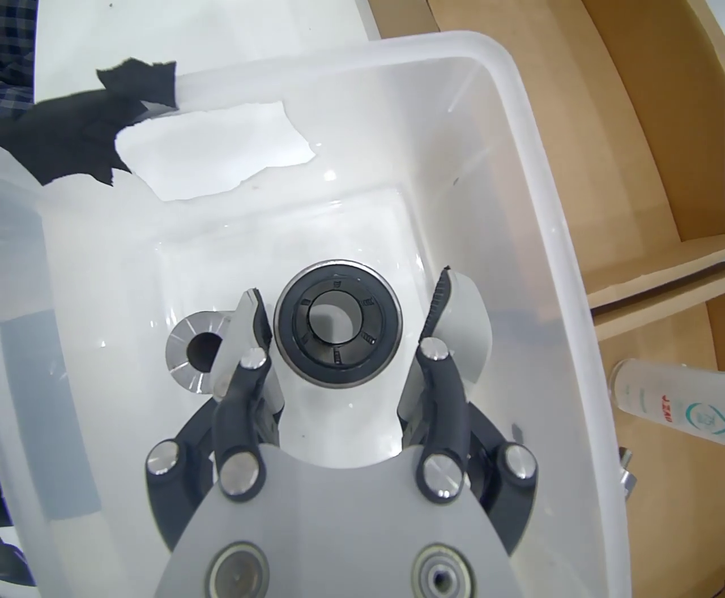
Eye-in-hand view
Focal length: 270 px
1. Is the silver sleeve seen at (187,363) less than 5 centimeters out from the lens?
No.
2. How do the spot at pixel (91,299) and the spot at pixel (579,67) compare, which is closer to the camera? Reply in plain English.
Looks like the spot at pixel (91,299).
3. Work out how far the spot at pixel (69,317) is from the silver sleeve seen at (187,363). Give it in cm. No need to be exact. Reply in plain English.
Best guess: 12 centimeters.
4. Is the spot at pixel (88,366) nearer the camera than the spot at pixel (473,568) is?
No.
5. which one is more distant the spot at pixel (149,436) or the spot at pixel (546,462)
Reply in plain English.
The spot at pixel (149,436) sits farther back.
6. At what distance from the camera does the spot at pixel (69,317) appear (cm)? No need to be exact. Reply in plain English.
I'd say 17 centimeters.
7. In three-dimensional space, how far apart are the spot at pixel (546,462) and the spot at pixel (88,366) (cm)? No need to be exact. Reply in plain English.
Around 26 centimeters.
